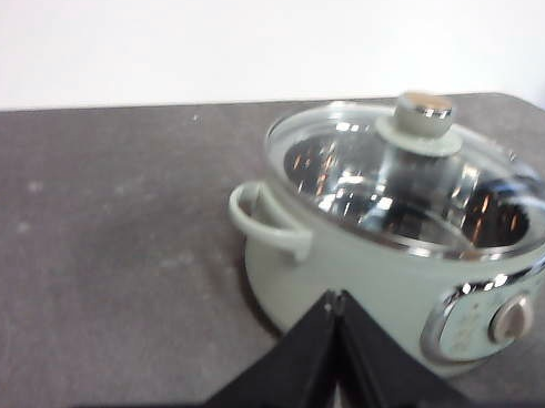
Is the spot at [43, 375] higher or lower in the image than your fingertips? In the image, the spot at [43, 375] appears lower than the fingertips.
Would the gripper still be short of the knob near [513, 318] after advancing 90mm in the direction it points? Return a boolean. true
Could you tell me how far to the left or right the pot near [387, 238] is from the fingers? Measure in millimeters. From here, 32mm to the right.
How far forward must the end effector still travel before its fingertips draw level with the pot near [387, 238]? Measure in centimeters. The pot near [387, 238]: 18.4cm.
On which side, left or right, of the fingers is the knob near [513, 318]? From what I can see, right.
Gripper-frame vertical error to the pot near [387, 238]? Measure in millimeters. In the end effector's frame, the vertical correction needed to align with the pot near [387, 238] is 59mm down.
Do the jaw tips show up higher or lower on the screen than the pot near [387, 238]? The jaw tips are lower in the shot.
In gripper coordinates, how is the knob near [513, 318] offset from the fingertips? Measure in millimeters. Move the gripper 123mm to the right, 126mm down and 198mm forward.
